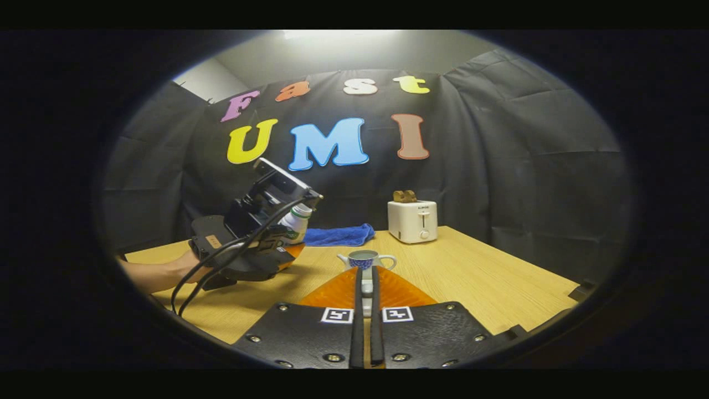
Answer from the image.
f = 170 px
**distance the toaster near x=412, y=221 and the small teapot lid near x=365, y=288**
0.464m

**Depth to the blue towel near x=339, y=234, please.**
0.652m

**Camera-to-toaster near x=412, y=221 range?**
0.531m

**Tell me the distance from the viewpoint to the small teapot lid near x=365, y=288.**
0.106m

**What is the distance between the spot at pixel x=344, y=92 and the blue towel near x=339, y=234, measured point to point?**
0.841m

**Determine whether the spot at pixel x=349, y=226 is positioned at a distance of less than 0.5m from the camera.**
no

